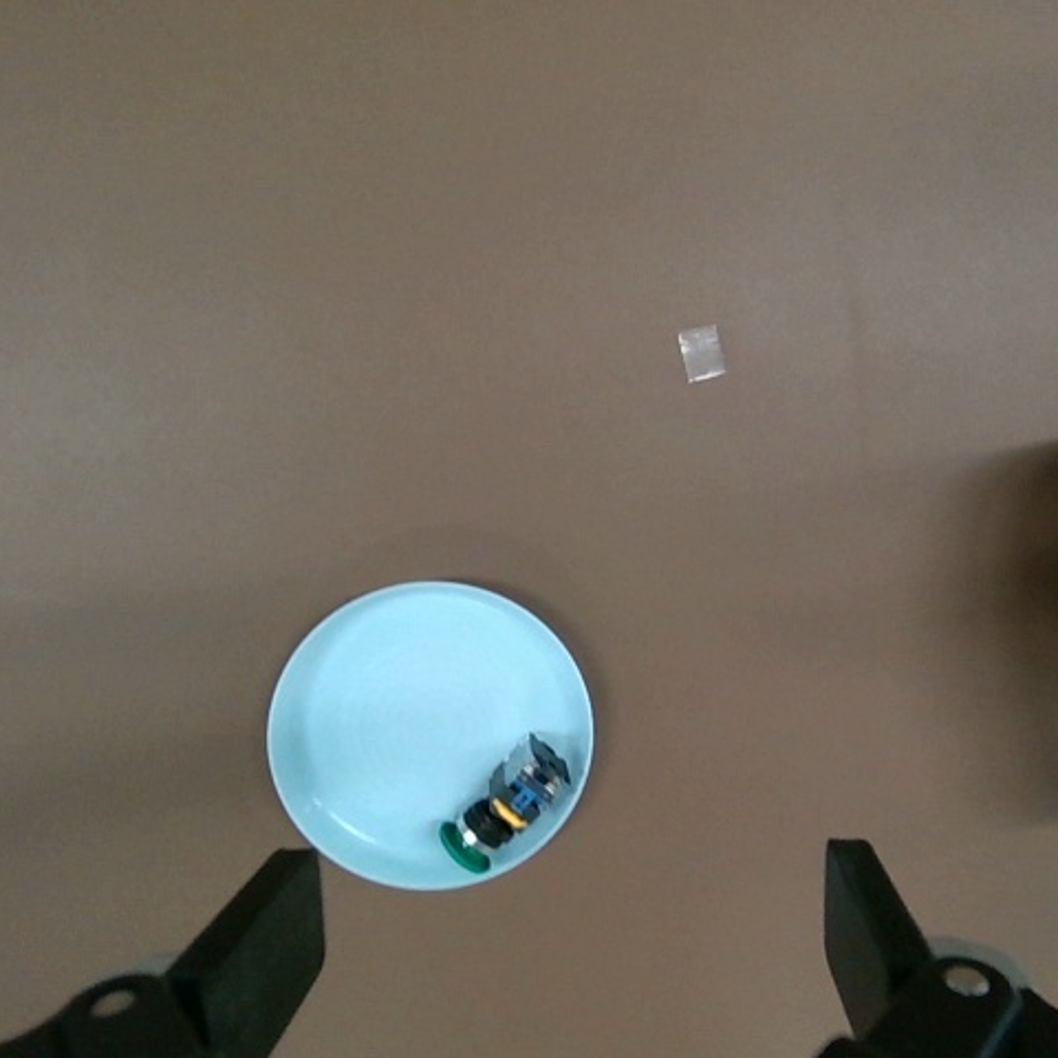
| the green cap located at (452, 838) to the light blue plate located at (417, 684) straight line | 4 inches |
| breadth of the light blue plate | 7 inches |
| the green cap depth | 19 inches |
